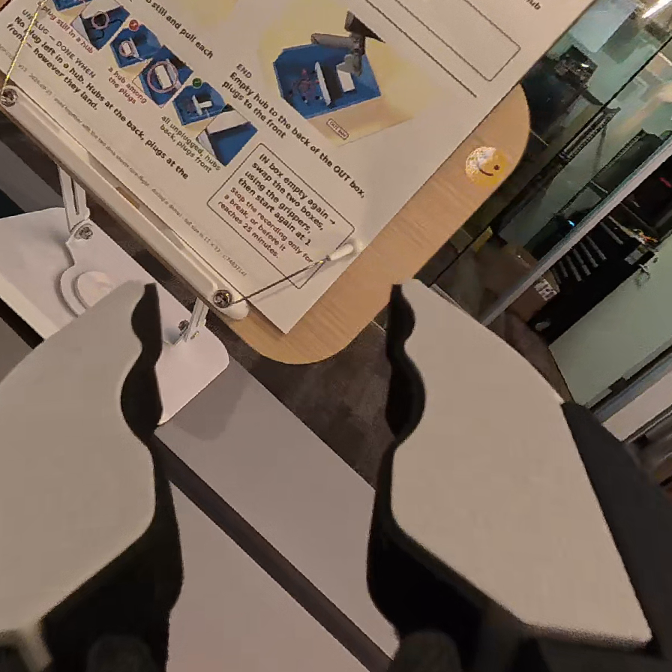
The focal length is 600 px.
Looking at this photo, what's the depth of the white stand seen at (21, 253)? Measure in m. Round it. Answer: 0.48m.
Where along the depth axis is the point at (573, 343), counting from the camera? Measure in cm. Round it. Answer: 477cm.
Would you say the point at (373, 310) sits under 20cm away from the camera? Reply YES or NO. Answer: NO.
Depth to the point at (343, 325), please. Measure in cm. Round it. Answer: 39cm.
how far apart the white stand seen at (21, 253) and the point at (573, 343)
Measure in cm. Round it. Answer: 474cm.
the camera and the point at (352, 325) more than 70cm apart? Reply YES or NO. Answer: NO.
